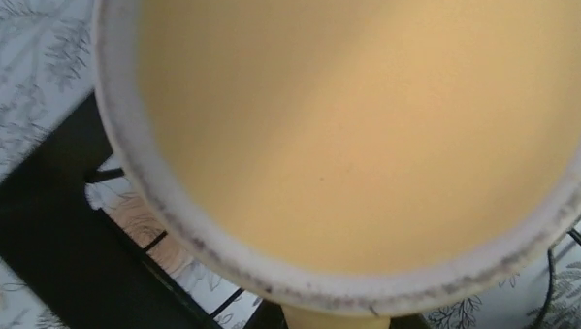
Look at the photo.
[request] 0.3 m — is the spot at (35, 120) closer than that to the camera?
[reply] Yes.
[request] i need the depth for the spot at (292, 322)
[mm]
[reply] Approx. 64 mm.
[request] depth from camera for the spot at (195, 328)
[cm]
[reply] Approx. 19.4 cm.
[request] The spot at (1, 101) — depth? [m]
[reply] Approx. 0.192 m.
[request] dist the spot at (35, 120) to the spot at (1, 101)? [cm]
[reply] Approx. 1.7 cm.
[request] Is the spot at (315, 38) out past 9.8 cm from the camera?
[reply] No.
